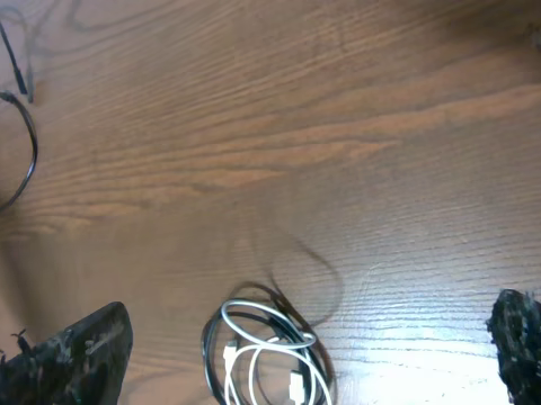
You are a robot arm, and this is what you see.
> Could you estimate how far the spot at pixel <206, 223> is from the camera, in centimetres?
37.2 cm from the camera.
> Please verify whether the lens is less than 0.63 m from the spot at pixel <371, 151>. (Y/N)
Y
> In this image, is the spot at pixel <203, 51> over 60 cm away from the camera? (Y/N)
N
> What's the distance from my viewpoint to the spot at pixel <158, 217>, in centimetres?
Looks like 40.5 cm.
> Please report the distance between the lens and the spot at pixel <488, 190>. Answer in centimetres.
It's 24.3 cm away.
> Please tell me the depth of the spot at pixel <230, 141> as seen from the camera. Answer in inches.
Roughly 13.9 in from the viewpoint.
